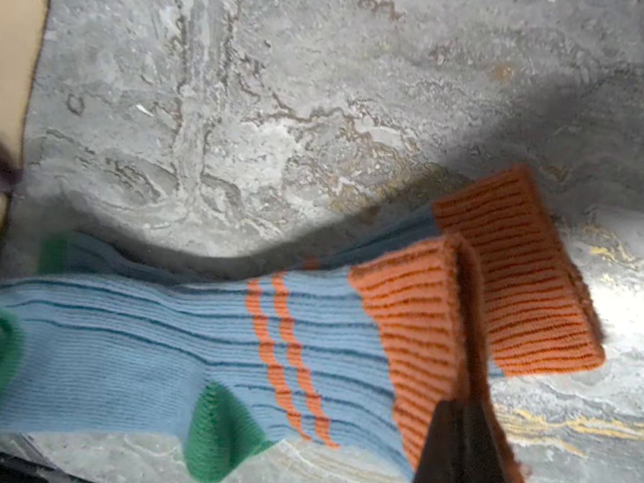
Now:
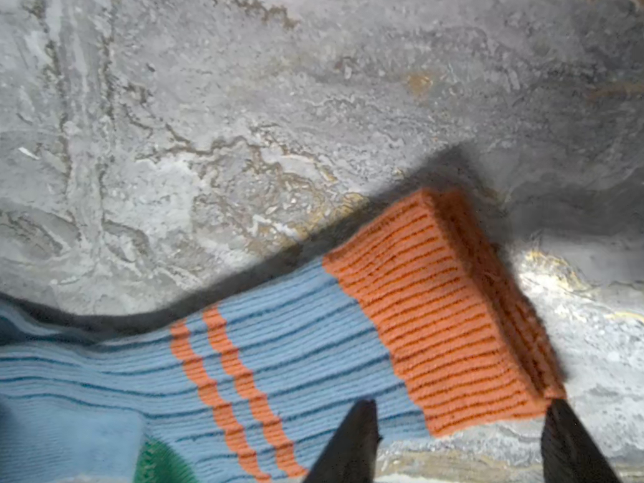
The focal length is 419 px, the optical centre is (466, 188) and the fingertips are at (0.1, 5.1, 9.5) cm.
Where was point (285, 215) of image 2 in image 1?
[368, 178]
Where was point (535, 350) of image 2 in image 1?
[582, 312]
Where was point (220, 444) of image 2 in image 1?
[270, 396]
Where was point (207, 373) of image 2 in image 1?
[270, 331]
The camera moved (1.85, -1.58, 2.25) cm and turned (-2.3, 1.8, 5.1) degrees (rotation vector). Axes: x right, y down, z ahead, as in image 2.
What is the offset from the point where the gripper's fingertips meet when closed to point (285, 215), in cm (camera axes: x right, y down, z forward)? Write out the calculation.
In image 1: (368, 178)
Lens distortion: small
Without the rotation = (368, 178) rotated by (2.3, -1.8, -5.1) degrees = (353, 170)
Shift in x = 353 - 285 = 68 px
Pixels from centre = 353 - 466 = -113 px
Depth = (focal length * move right - pixels from centre * move ahead) / shift = (419 * 1.85 - (-113) * 2.25) / 68 = (775.15 - (-254.25)) / 68 = 1029.4 / 68 = 15.1 cm
Right of the camera = (x - centre x) * depth / focal length = (285 - 466) * 15.1 / 419 = -6.5 cm
Down from the camera = (y - centre y) * depth / focal length = (215 - 188) * 15.1 / 419 = 1.0 cm
Offset = (right, down, depth) - fingertips = (-6.5, 1.0, 15.1) - (0.1, 5.1, 9.5) = (-6.6, -4.1, 5.6) cm
Is that point where the fingertips would close? no
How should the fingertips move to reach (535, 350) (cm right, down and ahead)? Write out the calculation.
In image 1: (582, 312)
Lens distortion: small
Without the rotation = (582, 312) rotated by (2.3, -1.8, -5.1) degrees = (576, 283)
Shift in y = 283 - 350 = -67 px
Pixels from centre = 283 - 188 = 95 px
Depth = (focal length * move down - pixels from centre * move ahead) / shift = (419 * (-1.58) - 95 * 2.25) / (-67) = (-662.02 - 213.75) / (-67) = -875.77 / (-67) = 13.1 cm
Right of the camera: about 2.2 cm
Down from the camera: about 4.7 cm
Offset = (right, down, depth) - fingertips = (2.2, 4.7, 13.1) - (0.1, 5.1, 9.5) = (2.1, -0.4, 3.6) cm
Is that point where the fingertips would close? no
